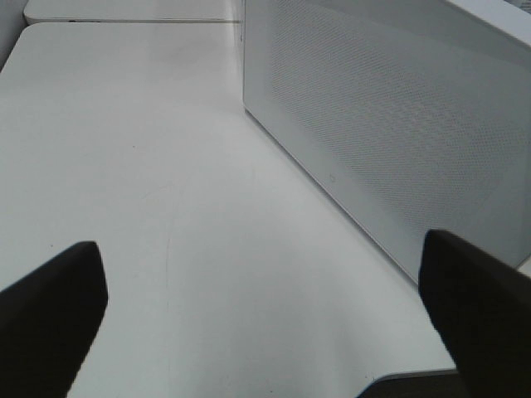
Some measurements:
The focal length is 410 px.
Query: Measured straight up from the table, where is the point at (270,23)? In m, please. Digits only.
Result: 0.145
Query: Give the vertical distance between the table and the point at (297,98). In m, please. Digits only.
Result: 0.090
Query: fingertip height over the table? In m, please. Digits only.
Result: 0.244
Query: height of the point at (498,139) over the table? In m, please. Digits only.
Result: 0.185
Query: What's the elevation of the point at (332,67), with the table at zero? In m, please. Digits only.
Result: 0.150
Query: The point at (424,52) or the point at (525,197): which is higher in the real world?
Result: point at (424,52)
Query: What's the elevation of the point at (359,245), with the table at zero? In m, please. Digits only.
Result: 0.000
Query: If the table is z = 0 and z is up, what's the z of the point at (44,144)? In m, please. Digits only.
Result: 0.000
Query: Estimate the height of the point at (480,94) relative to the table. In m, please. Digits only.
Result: 0.204
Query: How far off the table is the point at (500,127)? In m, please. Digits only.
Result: 0.193
